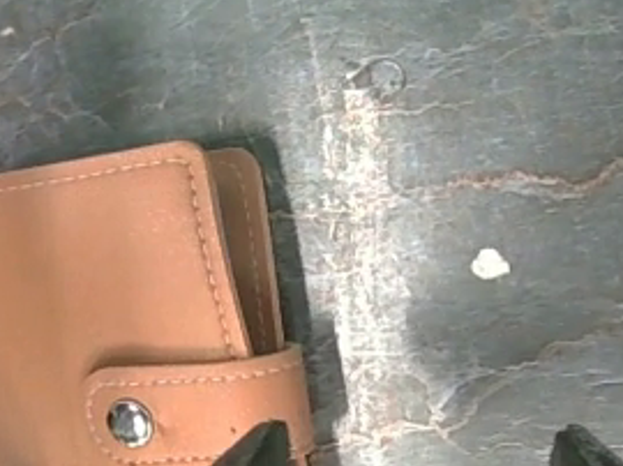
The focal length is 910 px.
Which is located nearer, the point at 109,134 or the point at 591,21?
the point at 591,21

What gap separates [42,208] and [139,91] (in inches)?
1.28

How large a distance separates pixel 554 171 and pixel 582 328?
1.22 inches

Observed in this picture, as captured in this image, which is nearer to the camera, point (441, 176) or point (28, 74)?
point (441, 176)

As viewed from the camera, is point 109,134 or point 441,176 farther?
point 109,134

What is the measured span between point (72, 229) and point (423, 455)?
0.084m

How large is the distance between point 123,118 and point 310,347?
0.061m

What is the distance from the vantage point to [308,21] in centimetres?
18.2

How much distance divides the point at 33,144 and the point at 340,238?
0.235 feet

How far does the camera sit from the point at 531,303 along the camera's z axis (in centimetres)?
17.4

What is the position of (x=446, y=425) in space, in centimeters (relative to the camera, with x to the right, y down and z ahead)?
(2.8, 4.0, 18.4)

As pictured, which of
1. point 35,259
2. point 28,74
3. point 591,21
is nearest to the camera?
point 591,21

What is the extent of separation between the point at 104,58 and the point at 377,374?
0.283ft

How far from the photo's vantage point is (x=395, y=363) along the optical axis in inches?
7.31

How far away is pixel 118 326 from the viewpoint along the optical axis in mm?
182

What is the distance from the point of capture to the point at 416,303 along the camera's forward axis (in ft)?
0.598

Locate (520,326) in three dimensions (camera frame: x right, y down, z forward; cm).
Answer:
(4.1, 1.8, 17.5)

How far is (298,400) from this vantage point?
183 millimetres

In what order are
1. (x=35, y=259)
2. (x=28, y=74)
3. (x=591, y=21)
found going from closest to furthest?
(x=591, y=21) < (x=35, y=259) < (x=28, y=74)

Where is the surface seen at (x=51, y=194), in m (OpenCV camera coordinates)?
(-0.049, -0.007, 0.181)

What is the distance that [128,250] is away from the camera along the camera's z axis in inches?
7.02

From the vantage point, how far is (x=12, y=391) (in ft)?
0.638

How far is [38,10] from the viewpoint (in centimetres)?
20.2
